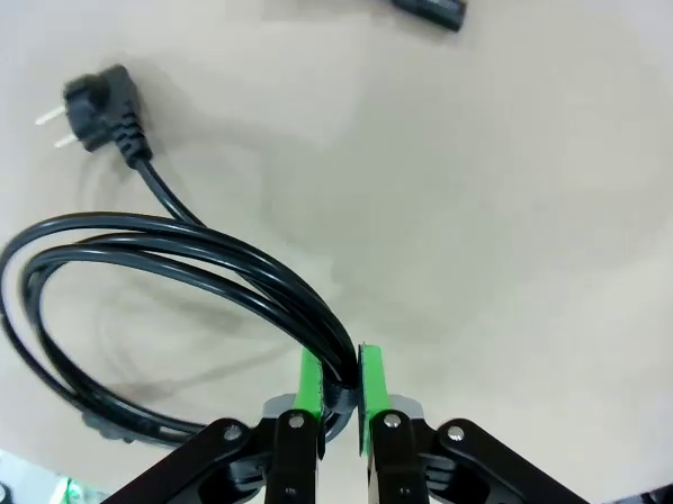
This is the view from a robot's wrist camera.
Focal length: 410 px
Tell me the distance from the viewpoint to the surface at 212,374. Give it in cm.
22.4 cm.
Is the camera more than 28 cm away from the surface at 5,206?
No.
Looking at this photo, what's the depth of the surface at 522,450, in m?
0.247 m.
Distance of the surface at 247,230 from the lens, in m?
0.192 m.
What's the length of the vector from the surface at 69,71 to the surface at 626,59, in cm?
28.5 cm.
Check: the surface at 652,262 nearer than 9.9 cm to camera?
No.
